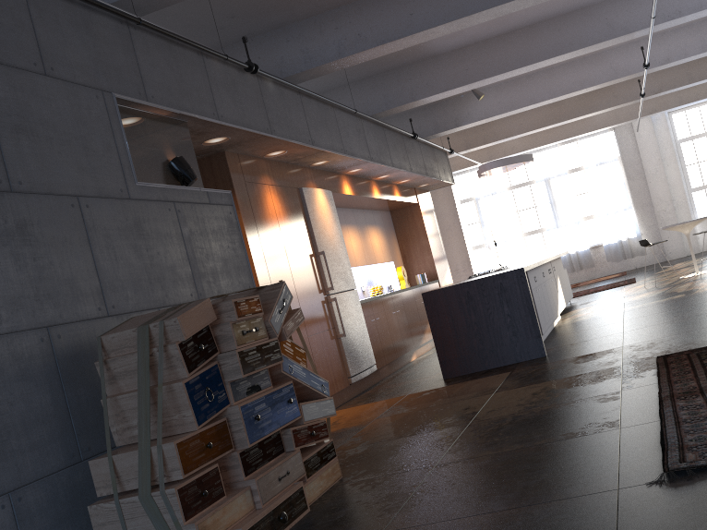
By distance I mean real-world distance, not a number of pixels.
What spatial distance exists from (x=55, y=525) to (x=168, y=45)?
362 centimetres

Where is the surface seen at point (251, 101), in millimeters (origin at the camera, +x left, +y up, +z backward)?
(894, 1447, -7385)

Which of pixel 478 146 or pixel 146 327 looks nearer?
pixel 146 327

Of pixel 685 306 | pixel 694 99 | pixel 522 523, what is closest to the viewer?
pixel 522 523

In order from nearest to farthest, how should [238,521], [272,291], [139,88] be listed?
1. [238,521]
2. [272,291]
3. [139,88]

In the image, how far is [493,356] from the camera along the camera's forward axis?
855 cm

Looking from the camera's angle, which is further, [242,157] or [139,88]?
[242,157]

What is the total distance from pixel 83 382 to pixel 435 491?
192cm

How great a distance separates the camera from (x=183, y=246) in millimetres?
5670

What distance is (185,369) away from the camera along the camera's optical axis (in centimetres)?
404

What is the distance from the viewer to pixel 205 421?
13.4ft

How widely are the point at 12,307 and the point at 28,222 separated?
1.61 ft

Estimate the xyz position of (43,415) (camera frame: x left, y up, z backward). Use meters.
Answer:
(1.48, -0.73, -4.07)

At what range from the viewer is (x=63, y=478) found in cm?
408

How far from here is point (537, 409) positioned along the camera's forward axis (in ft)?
18.6

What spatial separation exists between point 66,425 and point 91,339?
527 mm

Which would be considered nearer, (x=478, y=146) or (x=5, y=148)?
(x=5, y=148)

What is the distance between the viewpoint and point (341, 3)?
825 cm

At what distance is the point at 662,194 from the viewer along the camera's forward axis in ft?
67.5

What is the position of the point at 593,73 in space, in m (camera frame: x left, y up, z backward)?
(-3.91, 3.13, -13.08)

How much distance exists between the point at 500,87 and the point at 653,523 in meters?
11.5

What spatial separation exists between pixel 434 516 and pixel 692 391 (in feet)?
6.46

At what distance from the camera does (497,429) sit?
17.6 ft
